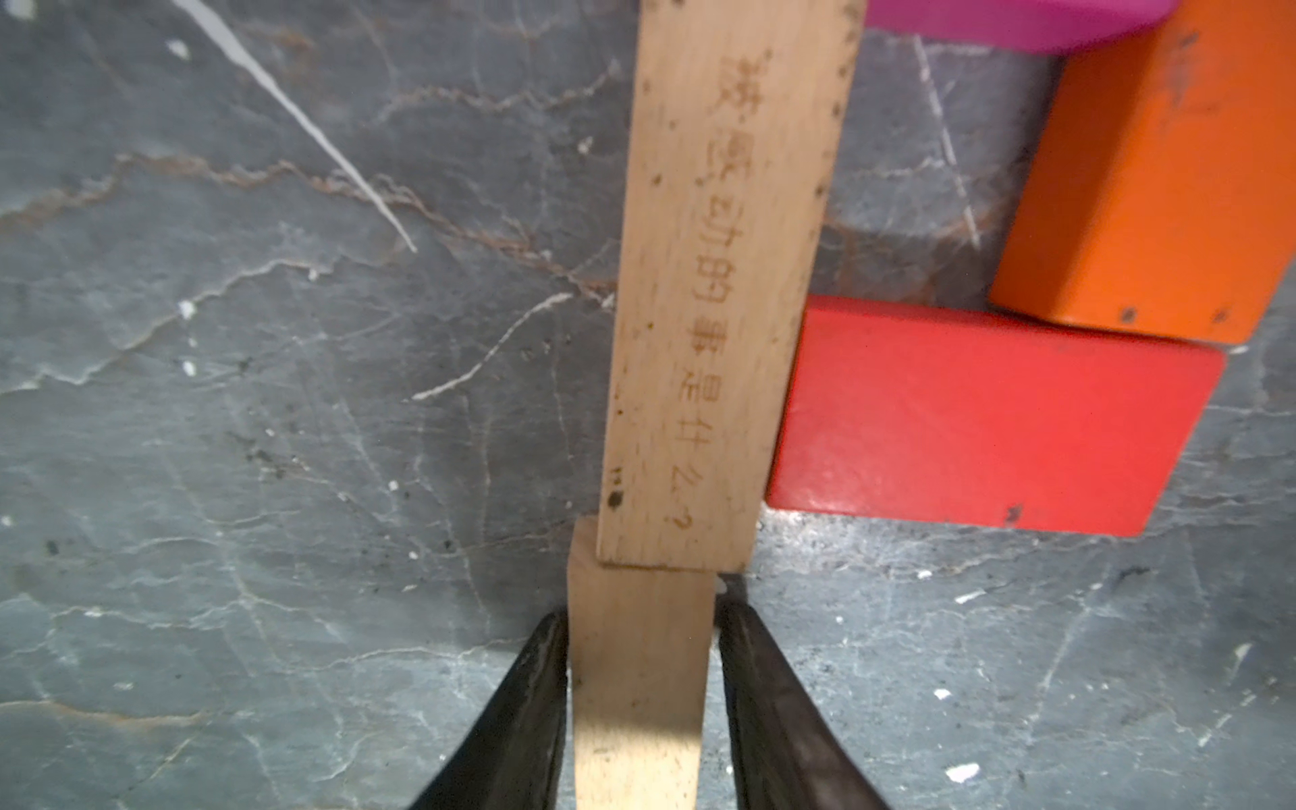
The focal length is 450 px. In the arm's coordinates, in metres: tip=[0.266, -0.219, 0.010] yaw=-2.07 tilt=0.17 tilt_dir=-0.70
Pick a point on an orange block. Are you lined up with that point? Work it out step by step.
Orange block: pixel (1154, 226)
Spot straight below the gripper: (647, 643)
Gap right in the image: about 0.063 m
Gap up in the image: about 0.077 m
Image right, in the arm's axes = (cos(yaw), sin(yaw)) = (cos(-2.07), sin(-2.07)) = (-0.479, -0.878)
Image up, in the arm's axes = (-sin(yaw), cos(yaw)) = (0.878, -0.479)
Move = gap right * image right + gap up * image up = 0.063 * (-0.479, -0.878) + 0.077 * (0.878, -0.479) = (0.037, -0.092) m
Goal = tip + move = (0.266, -0.219) + (0.037, -0.092) = (0.303, -0.311) m
Distance to move = sqrt(0.037^2 + (-0.092)^2) = 0.099 m
Lined up (within 0.02 m)? 0.099 >= 0.02, so no
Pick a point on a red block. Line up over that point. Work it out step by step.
Red block: pixel (956, 417)
Spot straight below the gripper: (647, 643)
Gap right in the image: about 0.043 m
Gap up in the image: about 0.053 m
Image right, in the arm's axes = (cos(yaw), sin(yaw)) = (cos(-2.07), sin(-2.07)) = (-0.479, -0.878)
Image up, in the arm's axes = (-sin(yaw), cos(yaw)) = (0.878, -0.479)
Move = gap right * image right + gap up * image up = 0.043 * (-0.479, -0.878) + 0.053 * (0.878, -0.479) = (0.026, -0.063) m
Goal = tip + move = (0.266, -0.219) + (0.026, -0.063) = (0.292, -0.282) m
Distance to move = sqrt(0.026^2 + (-0.063)^2) = 0.068 m
Lined up before the move (within 0.02 m)? 0.068 >= 0.02, so no
